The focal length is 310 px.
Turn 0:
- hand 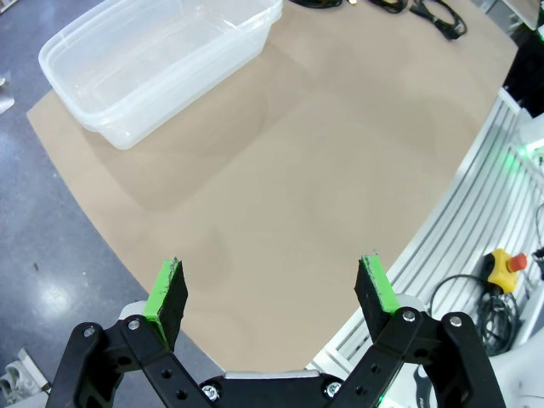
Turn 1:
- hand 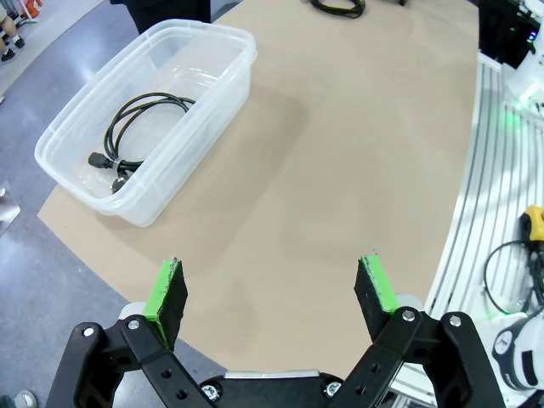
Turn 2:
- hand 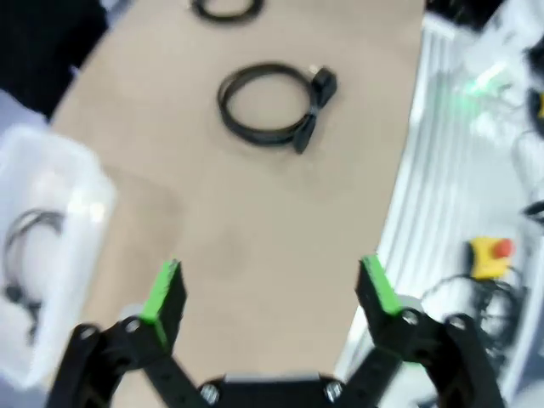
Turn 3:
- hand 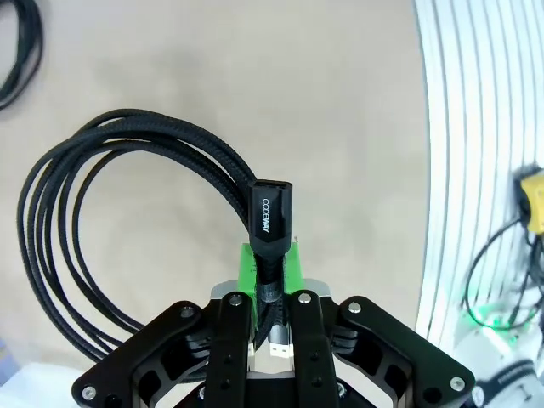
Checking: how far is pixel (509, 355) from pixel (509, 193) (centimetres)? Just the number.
26.9
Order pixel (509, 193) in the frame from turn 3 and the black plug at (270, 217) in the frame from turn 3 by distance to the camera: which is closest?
black plug at (270, 217) in the frame from turn 3
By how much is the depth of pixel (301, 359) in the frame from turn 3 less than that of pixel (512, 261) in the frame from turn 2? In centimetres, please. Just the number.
46.1
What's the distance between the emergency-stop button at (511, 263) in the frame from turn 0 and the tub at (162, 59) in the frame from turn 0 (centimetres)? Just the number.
78.9
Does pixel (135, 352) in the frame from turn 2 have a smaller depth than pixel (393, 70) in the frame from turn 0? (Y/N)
Y
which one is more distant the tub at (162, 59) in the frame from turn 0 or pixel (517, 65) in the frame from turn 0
pixel (517, 65) in the frame from turn 0
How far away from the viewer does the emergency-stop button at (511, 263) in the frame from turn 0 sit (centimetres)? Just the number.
51.8
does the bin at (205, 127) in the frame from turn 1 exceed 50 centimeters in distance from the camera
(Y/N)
N
